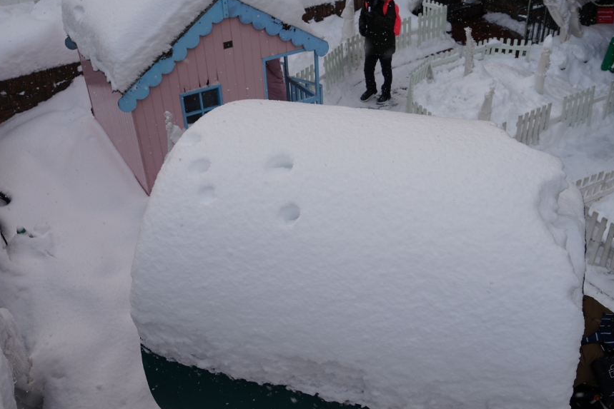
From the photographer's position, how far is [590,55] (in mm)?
12914

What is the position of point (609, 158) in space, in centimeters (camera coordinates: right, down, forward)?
(526, -79, 976)

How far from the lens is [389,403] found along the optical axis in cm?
311

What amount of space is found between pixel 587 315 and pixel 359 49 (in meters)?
8.82

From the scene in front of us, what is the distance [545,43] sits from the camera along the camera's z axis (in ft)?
32.9

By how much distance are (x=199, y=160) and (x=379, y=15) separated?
7634 millimetres

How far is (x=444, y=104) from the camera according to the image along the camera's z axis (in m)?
10.6

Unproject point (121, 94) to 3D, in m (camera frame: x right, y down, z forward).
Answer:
(-2.17, -1.29, 6.76)

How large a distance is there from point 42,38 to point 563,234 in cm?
840

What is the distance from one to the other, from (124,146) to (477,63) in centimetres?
756

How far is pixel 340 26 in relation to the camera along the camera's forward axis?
13.9 meters

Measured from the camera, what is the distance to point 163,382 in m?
3.67

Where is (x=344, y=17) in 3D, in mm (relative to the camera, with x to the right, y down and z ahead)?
(811, -3958, 12066)

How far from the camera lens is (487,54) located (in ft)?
40.4

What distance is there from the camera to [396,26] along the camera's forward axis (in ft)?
34.1

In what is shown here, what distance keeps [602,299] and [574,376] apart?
4.64 m

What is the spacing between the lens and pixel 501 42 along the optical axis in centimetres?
1254

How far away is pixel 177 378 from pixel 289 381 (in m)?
0.79
